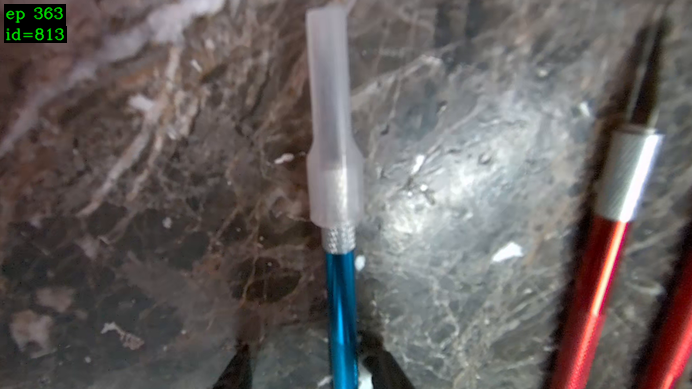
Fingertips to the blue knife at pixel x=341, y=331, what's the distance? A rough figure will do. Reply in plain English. Measured at the fingertips, my distance to the blue knife at pixel x=341, y=331 is 18 mm.
